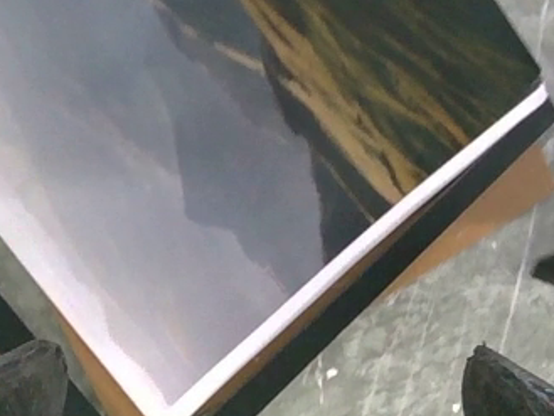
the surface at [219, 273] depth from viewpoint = 18 in
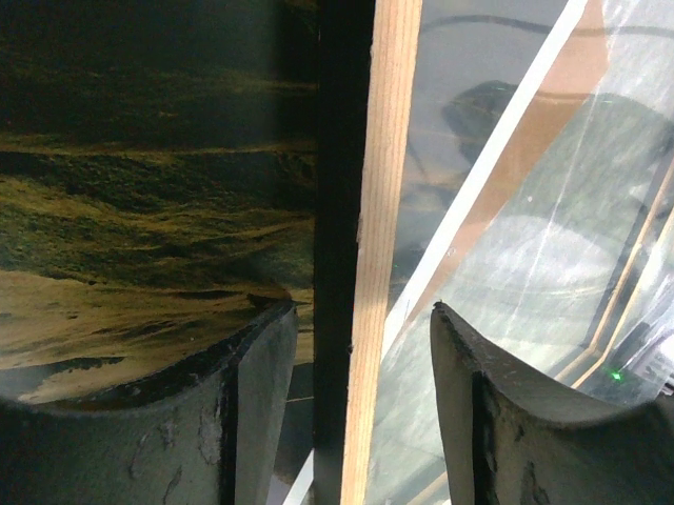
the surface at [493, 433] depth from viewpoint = 3 in
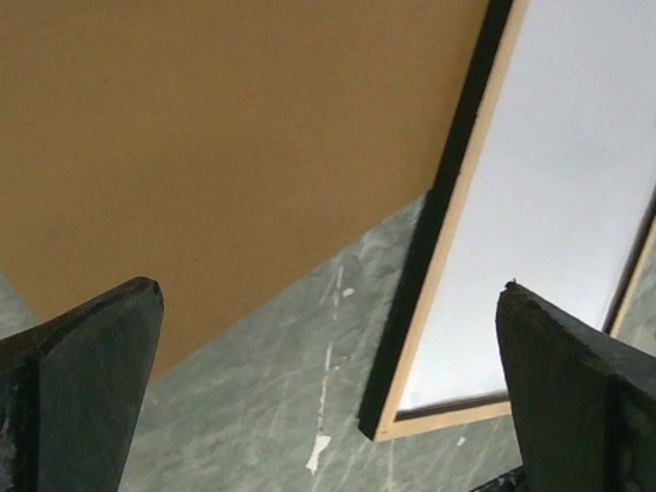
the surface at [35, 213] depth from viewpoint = 11 in
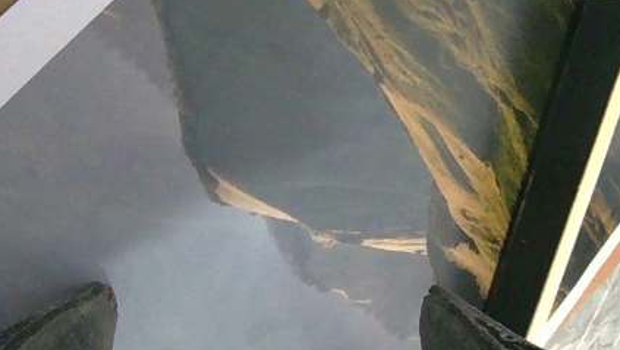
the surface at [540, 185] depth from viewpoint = 10 in
